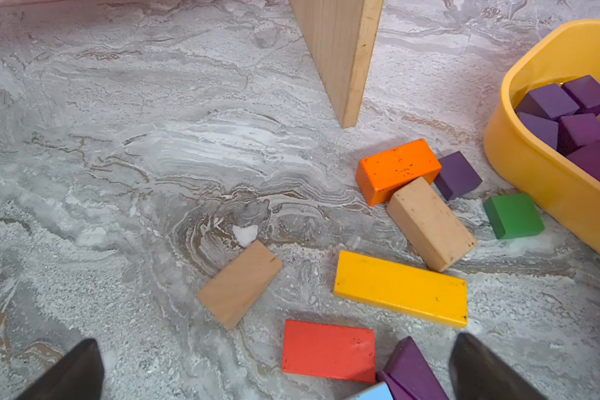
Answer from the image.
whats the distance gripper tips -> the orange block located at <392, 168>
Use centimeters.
Looks like 21.3 centimeters.

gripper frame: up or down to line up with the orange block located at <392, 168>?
It's down.

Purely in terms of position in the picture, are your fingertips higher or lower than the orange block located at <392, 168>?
The fingertips are lower in the picture.

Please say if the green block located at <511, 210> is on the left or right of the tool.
For the green block located at <511, 210>, it's right.

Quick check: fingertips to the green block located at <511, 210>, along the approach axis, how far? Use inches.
6.5 inches along the approach axis.

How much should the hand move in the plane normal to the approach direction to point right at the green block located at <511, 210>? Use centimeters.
The gripper should go 18.2 centimeters to the right and 7.6 centimeters down.

